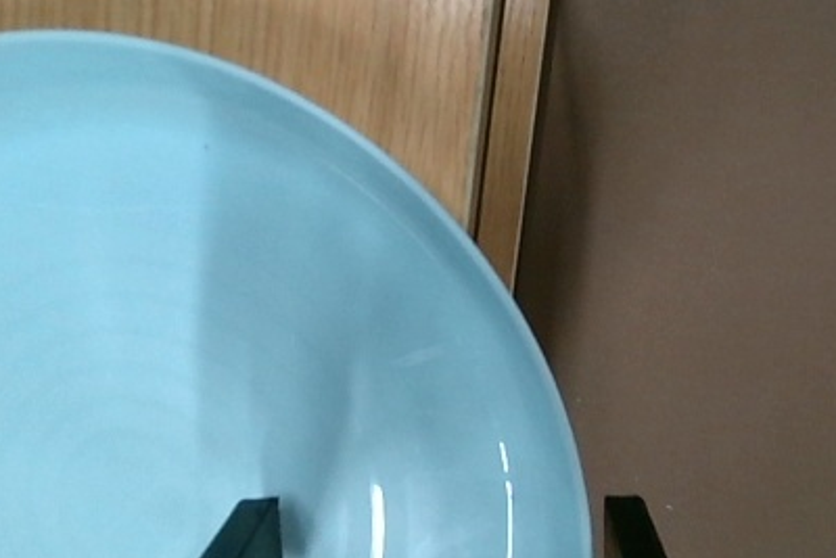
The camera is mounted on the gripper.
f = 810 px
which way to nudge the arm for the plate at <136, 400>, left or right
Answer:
left
